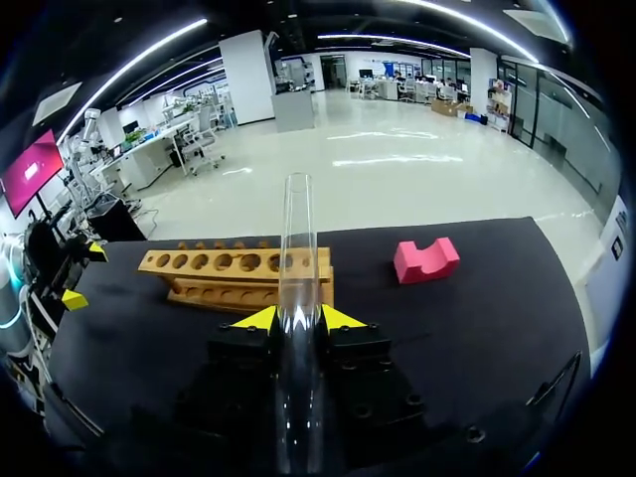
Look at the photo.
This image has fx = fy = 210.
Input: I'd like the distance from the camera to the spot at (196, 185). Answer in cm. Just the number.
Output: 238.0
Input: What's the z-distance of the spot at (253, 98) from the camera? Answer in cm. Just the number.
Output: 396.5
Input: Does the camera see the spot at (283, 368) from a shorter distance than the wooden rack at (236, 273)?
Output: yes
Input: i need the depth for the spot at (350, 360)
Answer in cm. Just the number.
Output: 6.6
Input: Estimate the extra distance from the camera to the spot at (430, 174) compared with the spot at (462, 251). Answer in cm. Just the number.
Output: 170.8
Input: In this image, is the spot at (362, 190) over 400 centimeters away from the camera?
Output: no
Input: Measure the spot at (362, 190) to the spot at (350, 360), straight line. Answer in cm. Just the number.
Output: 190.5
